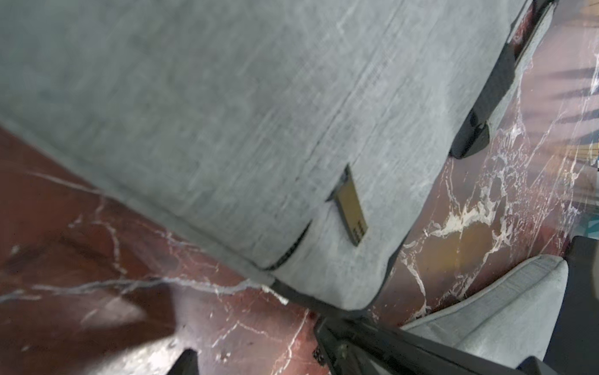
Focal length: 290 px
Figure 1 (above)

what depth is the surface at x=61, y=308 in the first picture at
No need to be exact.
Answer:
7 cm from the camera.
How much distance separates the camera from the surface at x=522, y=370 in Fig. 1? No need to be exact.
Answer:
Around 13 cm.
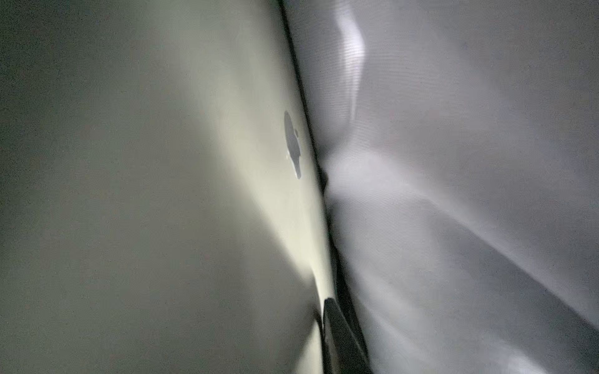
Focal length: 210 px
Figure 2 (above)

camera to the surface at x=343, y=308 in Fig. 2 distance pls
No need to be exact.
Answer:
Close to 19 cm.
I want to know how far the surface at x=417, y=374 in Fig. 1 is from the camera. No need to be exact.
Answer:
I'd estimate 11 cm.
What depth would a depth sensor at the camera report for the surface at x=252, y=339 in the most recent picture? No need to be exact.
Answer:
I'd say 6 cm.
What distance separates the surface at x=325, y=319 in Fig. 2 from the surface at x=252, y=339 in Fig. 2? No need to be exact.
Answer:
Just about 3 cm.
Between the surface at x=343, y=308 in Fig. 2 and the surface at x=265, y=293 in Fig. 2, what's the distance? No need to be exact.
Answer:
15 cm or so.
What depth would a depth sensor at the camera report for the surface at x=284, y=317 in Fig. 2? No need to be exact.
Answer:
8 cm or so.
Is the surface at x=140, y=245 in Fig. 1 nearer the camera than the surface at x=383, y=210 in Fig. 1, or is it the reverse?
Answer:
Looks like the surface at x=140, y=245 in Fig. 1.
